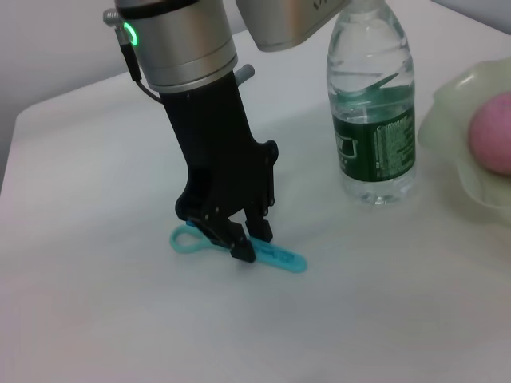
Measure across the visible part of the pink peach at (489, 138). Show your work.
Real span ≈ 5.3 cm
Edges: (489, 100), (489, 170)
Apparent span = 170 - 100 = 70 px
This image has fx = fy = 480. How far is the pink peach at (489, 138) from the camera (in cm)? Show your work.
Distance = focal length * real span / apparent span = 480 * 5.3 / 70 = 36.3 cm
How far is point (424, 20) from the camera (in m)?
0.624
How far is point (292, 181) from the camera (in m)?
0.436
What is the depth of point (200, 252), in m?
0.393
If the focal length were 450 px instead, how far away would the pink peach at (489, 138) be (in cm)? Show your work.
Distance = focal length * real span / apparent span = 450 * 5.3 / 70 = 34.1 cm
